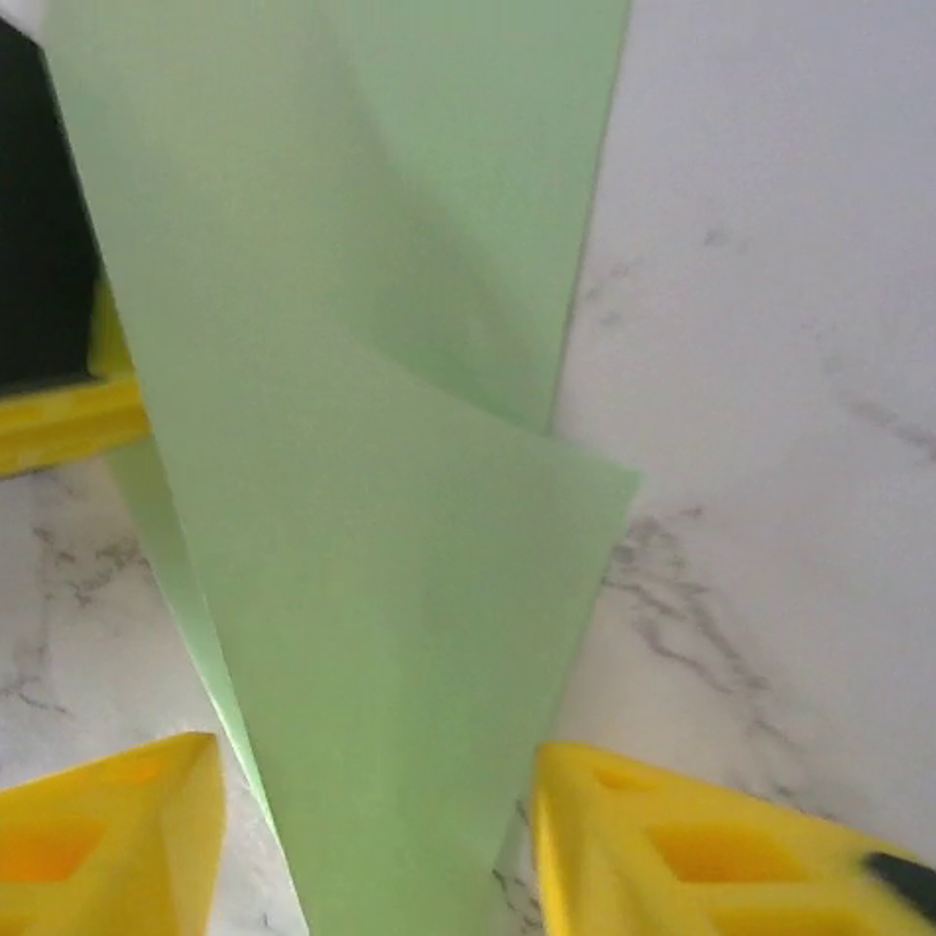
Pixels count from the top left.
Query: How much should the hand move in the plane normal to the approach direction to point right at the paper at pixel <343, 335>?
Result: left 0.7 centimetres; up 3.8 centimetres
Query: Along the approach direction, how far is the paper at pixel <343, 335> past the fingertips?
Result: about 6.2 centimetres
